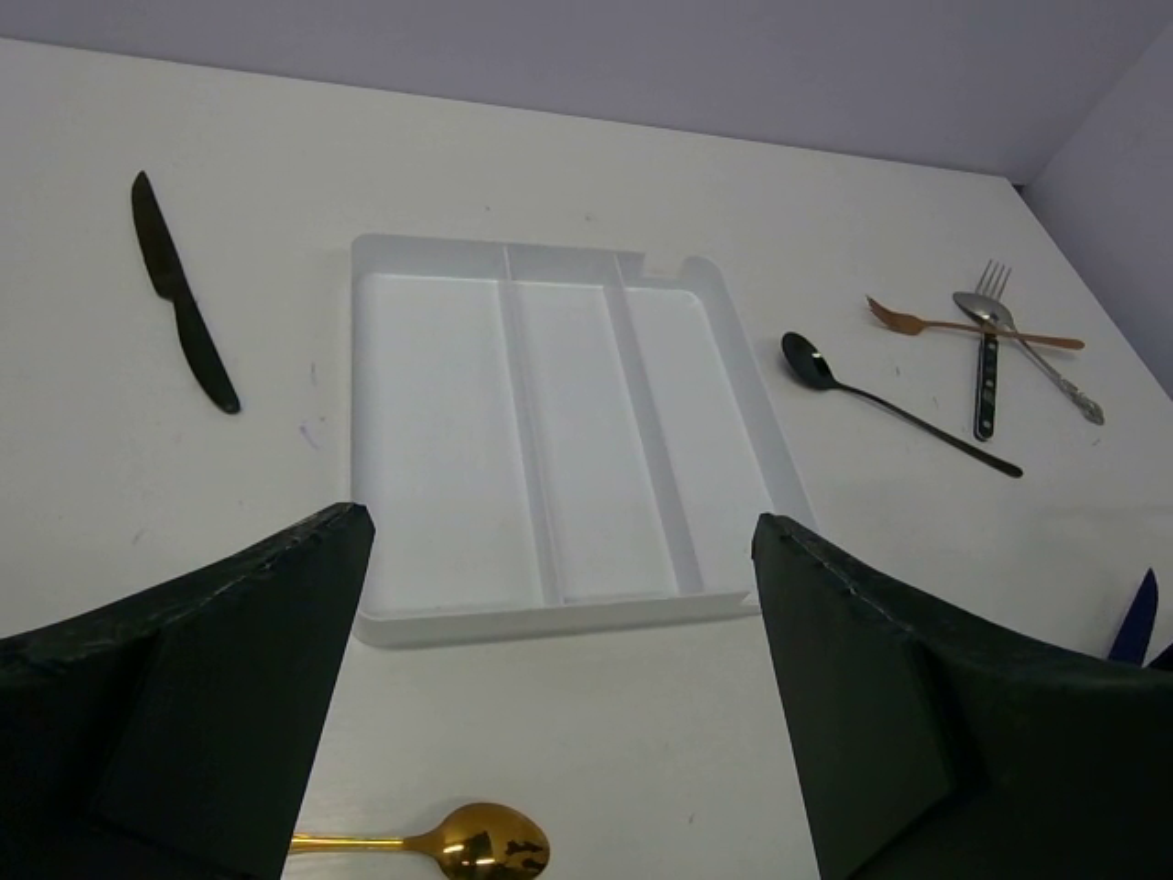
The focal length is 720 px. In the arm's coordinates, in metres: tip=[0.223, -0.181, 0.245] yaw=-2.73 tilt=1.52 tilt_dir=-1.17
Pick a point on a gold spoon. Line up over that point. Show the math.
Gold spoon: pixel (486, 842)
Where the gripper would land: (432, 773)
Gap right in the picture ~ 0.027 m
Gap up in the picture ~ -0.028 m
Picture right, in the arm's axes = (cos(yaw), sin(yaw)) = (cos(-2.73), sin(-2.73)) = (-0.916, -0.400)
Picture up, in the arm's axes = (-sin(yaw), cos(yaw)) = (0.400, -0.916)
Move = gap right * picture right + gap up * picture up = 0.027 * (-0.916, -0.400) + (-0.028) * (0.400, -0.916) = (-0.036, 0.015) m
New position = tip + move = (0.223, -0.181) + (-0.036, 0.015) = (0.187, -0.166) m
Length of the move = sqrt((-0.036)**2 + 0.015**2) = 0.039 m
Already lined up (within 0.02 m)? 0.039 >= 0.02, so no
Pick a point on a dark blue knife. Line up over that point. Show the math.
Dark blue knife: pixel (160, 255)
Where the gripper would land: (432, 773)
Gap right in the picture ~ -0.212 m
Gap up in the picture ~ 0.288 m
Picture right, in the arm's axes = (cos(yaw), sin(yaw)) = (cos(-2.73), sin(-2.73)) = (-0.916, -0.400)
Picture up, in the arm's axes = (-sin(yaw), cos(yaw)) = (0.400, -0.916)
Move = gap right * picture right + gap up * picture up = -0.212 * (-0.916, -0.400) + 0.288 * (0.400, -0.916) = (0.309, -0.179) m
New position = tip + move = (0.223, -0.181) + (0.309, -0.179) = (0.532, -0.360) m
Length of the move = sqrt(0.309**2 + (-0.179)**2) = 0.357 m
Already lined up (within 0.02 m)? 0.357 >= 0.02, so no
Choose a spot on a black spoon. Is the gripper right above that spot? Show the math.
Black spoon: pixel (803, 358)
Where the gripper would land: (432, 773)
Gap right in the picture ~ 0.227 m
Gap up in the picture ~ 0.292 m
Picture right, in the arm's axes = (cos(yaw), sin(yaw)) = (cos(-2.73), sin(-2.73)) = (-0.916, -0.400)
Picture up, in the arm's axes = (-sin(yaw), cos(yaw)) = (0.400, -0.916)
Move = gap right * picture right + gap up * picture up = 0.227 * (-0.916, -0.400) + 0.292 * (0.400, -0.916) = (-0.091, -0.358) m
New position = tip + move = (0.223, -0.181) + (-0.091, -0.358) = (0.132, -0.539) m
Length of the move = sqrt((-0.091)**2 + (-0.358)**2) = 0.369 m
Lined up (within 0.02 m)? 0.369 >= 0.02, so no
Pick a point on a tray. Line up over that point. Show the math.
Tray: pixel (569, 462)
Where the gripper would land: (432, 773)
Gap right in the picture ~ 0.058 m
Gap up in the picture ~ 0.181 m
Picture right, in the arm's axes = (cos(yaw), sin(yaw)) = (cos(-2.73), sin(-2.73)) = (-0.916, -0.400)
Picture up, in the arm's axes = (-sin(yaw), cos(yaw)) = (0.400, -0.916)
Move = gap right * picture right + gap up * picture up = 0.058 * (-0.916, -0.400) + 0.181 * (0.400, -0.916) = (0.019, -0.189) m
New position = tip + move = (0.223, -0.181) + (0.019, -0.189) = (0.242, -0.370) m
Length of the move = sqrt(0.019**2 + (-0.189)**2) = 0.190 m
Already lined up (within 0.02 m)? 0.190 >= 0.02, so no
